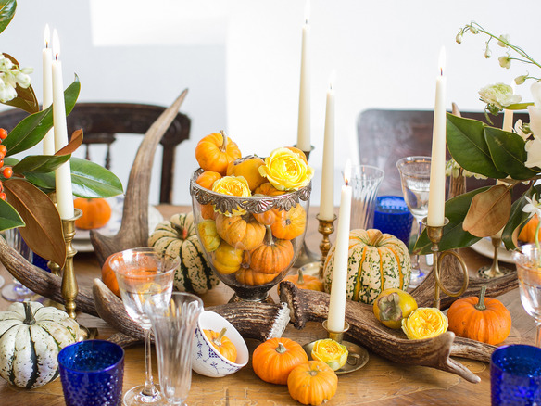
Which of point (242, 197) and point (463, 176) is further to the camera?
point (463, 176)

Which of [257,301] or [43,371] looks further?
[257,301]

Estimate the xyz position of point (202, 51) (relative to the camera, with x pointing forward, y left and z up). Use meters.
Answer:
(4.14, 0.41, 0.92)

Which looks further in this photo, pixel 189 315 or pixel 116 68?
pixel 116 68

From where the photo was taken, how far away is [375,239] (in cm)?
125

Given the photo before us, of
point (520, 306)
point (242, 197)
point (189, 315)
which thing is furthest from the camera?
point (520, 306)

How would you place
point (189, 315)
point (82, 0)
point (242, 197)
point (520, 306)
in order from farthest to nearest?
1. point (82, 0)
2. point (520, 306)
3. point (242, 197)
4. point (189, 315)

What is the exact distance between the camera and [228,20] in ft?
13.4

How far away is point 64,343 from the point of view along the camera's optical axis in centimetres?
97

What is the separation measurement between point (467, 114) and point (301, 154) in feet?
3.87

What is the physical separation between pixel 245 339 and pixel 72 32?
10.7 ft

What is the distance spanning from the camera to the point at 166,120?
4.85ft

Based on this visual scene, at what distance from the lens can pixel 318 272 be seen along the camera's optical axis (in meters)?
1.40

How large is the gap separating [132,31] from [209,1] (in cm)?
51

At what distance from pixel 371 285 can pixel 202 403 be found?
39 cm

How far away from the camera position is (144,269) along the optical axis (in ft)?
3.27

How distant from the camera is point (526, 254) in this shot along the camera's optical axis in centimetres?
95

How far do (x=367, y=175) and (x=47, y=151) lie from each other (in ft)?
2.10

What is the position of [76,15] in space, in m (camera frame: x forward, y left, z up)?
(3.93, 1.12, 1.08)

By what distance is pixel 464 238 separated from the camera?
1.12m

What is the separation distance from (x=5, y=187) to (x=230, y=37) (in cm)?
324

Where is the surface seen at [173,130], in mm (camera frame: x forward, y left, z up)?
(2259, 322, 242)

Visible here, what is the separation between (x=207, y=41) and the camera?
413cm
